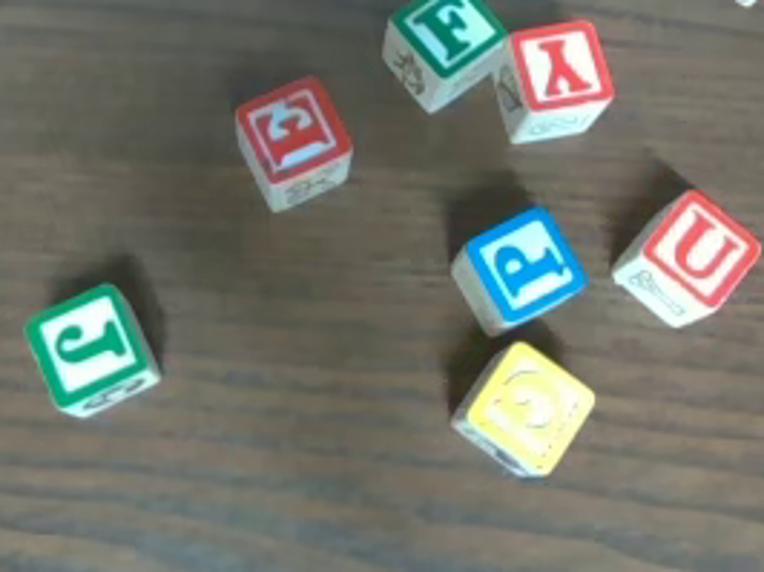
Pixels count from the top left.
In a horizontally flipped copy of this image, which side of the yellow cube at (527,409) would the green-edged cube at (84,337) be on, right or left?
Right

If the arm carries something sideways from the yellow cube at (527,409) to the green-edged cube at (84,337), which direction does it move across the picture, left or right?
Left

